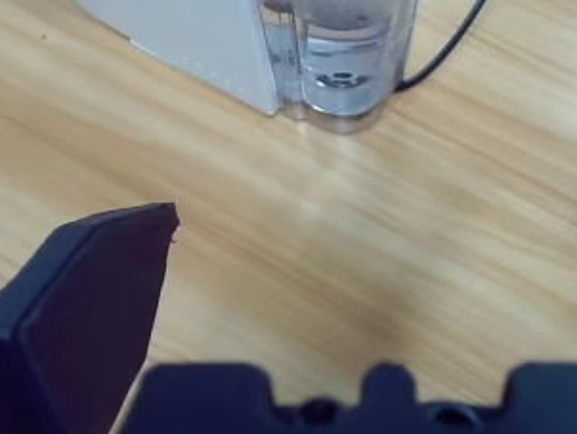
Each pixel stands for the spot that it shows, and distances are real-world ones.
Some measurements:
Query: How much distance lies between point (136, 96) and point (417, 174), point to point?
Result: They're about 21.0 centimetres apart.
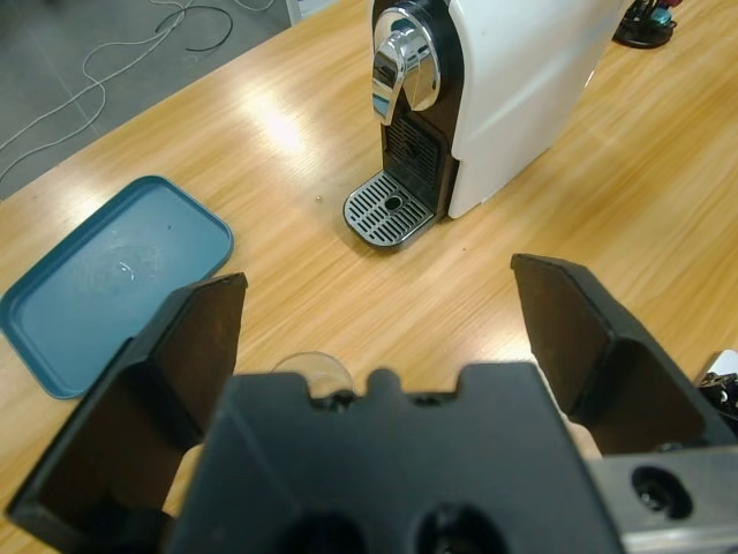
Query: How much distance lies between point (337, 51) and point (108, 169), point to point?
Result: They're about 35.2 centimetres apart.
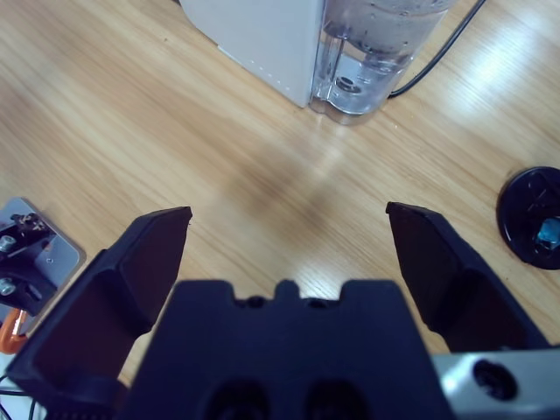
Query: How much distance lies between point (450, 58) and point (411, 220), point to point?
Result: They're about 30.6 centimetres apart.
